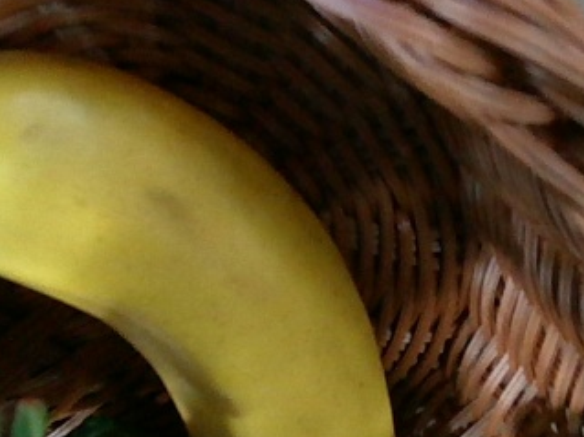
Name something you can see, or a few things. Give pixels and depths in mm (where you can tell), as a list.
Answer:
- banana [162,262]: 115 mm
- basket wall [564,262]

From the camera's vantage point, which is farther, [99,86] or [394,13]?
[99,86]

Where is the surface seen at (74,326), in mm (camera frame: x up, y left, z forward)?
(-27, 54, 187)

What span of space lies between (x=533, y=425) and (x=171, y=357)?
0.08 meters

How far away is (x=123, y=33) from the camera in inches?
5.40

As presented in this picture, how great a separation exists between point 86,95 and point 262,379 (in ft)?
0.18

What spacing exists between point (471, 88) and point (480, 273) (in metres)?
0.08

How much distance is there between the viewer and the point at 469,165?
13.5 centimetres

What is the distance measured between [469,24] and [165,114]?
6.2 centimetres

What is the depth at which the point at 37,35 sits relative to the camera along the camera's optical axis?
0.461ft

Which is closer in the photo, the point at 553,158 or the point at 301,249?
the point at 553,158

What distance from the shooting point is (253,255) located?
11.9 cm

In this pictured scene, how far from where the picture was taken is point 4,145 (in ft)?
0.36

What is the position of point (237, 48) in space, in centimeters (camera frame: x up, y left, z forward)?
(3.2, 1.0, 13.5)

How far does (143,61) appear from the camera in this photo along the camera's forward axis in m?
0.14

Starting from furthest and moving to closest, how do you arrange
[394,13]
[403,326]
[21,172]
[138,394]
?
[138,394], [403,326], [21,172], [394,13]

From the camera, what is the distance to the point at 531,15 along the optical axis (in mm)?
71

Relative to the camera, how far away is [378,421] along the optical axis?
0.451 feet
